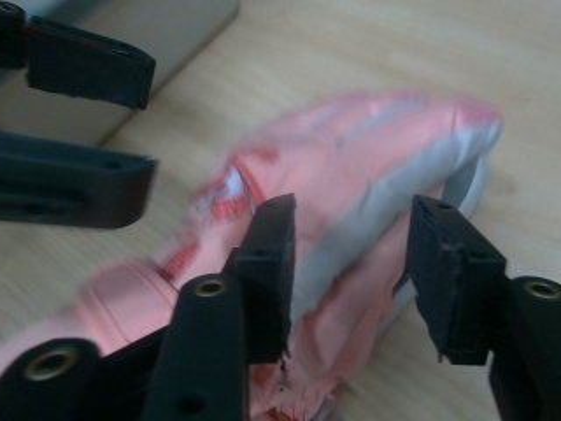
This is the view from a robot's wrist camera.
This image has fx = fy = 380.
Query: Given the spot at pixel (463, 309) and the spot at pixel (421, 206), return the one closer to the camera.
Result: spot at pixel (463, 309)
Query: Is it the case that the spot at pixel (393, 304) is closer to the camera than the spot at pixel (365, 227)?
Result: No
Query: What's the distance to the spot at pixel (60, 48) from the camera position (centimeters)? Digits only.
Result: 14.1
Query: depth of the spot at pixel (25, 25)
Answer in centimeters. Digits only.
Result: 13.6
